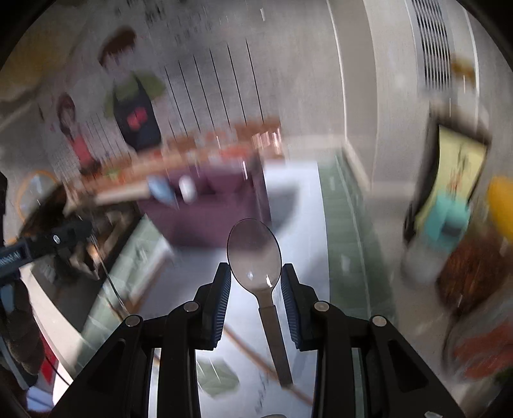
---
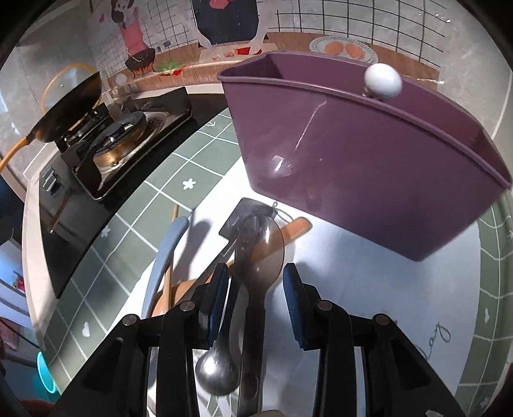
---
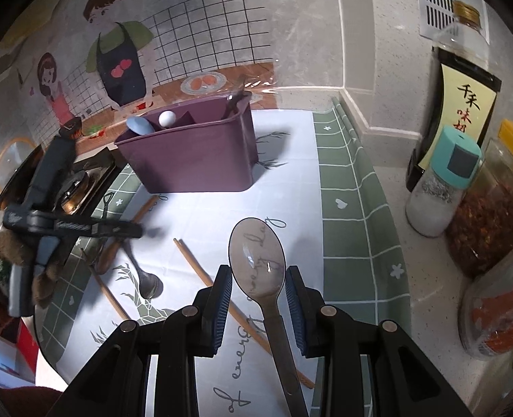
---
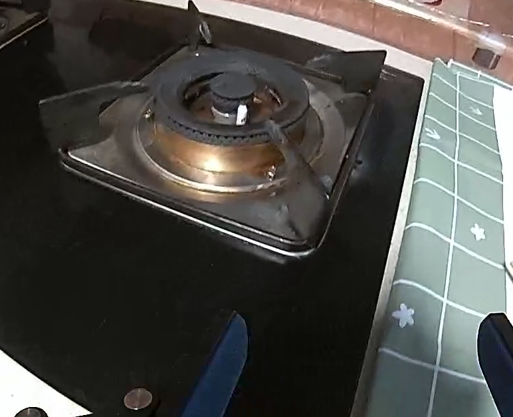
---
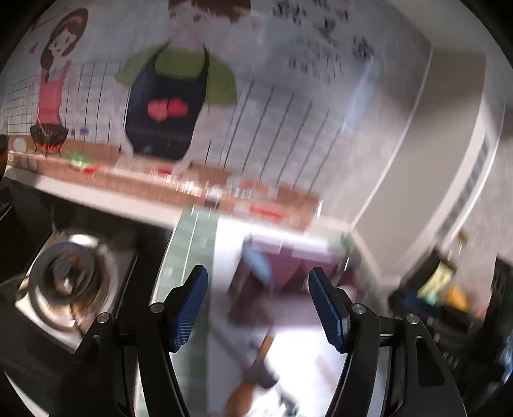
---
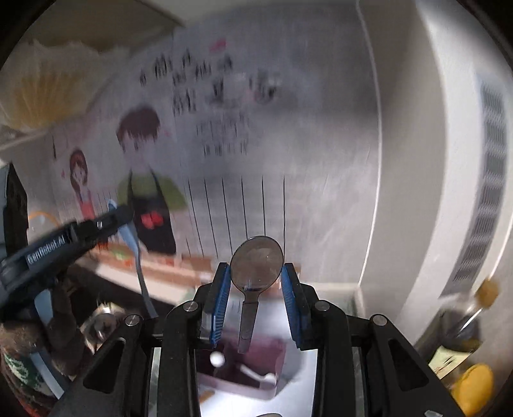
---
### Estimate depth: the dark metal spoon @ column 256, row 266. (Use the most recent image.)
Close to 12.2 cm.

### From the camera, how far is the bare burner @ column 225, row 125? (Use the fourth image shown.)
27.5 cm from the camera.

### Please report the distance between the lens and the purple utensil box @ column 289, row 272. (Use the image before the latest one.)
Its depth is about 29.8 cm.

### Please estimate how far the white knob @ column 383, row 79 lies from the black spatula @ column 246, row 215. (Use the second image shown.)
My estimate is 13.8 cm.

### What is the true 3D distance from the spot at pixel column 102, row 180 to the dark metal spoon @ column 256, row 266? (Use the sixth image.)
Roughly 62.6 cm in a straight line.

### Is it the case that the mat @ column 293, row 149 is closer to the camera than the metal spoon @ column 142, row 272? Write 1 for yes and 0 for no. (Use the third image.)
0

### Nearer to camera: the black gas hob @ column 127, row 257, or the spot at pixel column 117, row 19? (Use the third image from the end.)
It looks like the black gas hob @ column 127, row 257 is nearer.

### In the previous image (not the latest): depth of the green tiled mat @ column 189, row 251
It's 34.5 cm away.

